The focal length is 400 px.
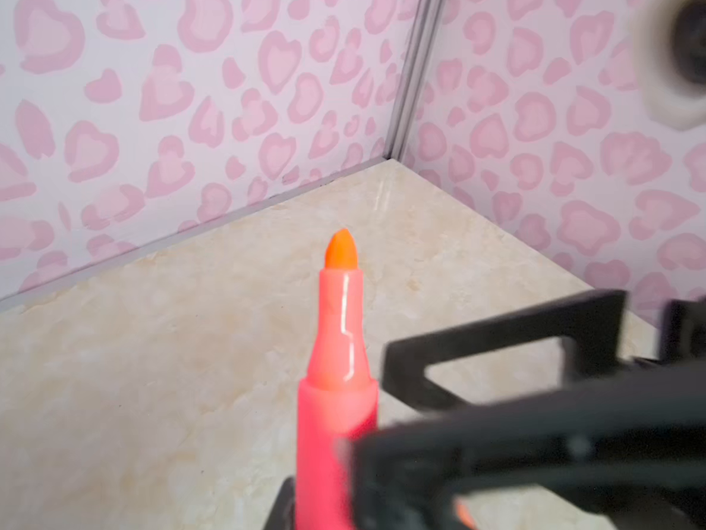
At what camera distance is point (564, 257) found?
708mm

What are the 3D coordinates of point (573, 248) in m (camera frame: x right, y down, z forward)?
(0.368, -0.024, 0.691)

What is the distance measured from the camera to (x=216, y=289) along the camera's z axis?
0.485m

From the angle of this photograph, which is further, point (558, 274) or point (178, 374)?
point (558, 274)

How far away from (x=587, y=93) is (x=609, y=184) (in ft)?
0.422

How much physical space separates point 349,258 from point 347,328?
0.013 metres

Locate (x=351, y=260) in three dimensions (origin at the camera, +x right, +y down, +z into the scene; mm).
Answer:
(-1, -1, 75)

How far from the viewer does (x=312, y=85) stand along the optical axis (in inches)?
24.18

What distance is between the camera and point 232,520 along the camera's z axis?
0.318 m

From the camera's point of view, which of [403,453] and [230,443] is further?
[230,443]

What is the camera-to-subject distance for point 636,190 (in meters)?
0.604

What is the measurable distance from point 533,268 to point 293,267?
375 mm

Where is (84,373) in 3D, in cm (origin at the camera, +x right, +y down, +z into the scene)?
(-26.6, 10.0, 37.9)

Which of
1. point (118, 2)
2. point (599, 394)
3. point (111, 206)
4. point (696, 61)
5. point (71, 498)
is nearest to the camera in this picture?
point (599, 394)

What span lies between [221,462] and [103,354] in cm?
16.7

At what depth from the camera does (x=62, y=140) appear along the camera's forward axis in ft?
1.327

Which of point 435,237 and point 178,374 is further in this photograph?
point 435,237

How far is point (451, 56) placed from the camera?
717mm

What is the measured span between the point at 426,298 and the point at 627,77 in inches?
15.43

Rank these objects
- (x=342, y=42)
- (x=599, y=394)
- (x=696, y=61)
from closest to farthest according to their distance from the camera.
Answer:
(x=599, y=394), (x=696, y=61), (x=342, y=42)

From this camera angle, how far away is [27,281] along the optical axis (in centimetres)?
44.7

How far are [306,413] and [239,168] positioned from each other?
570 millimetres

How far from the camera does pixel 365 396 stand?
0.069 meters
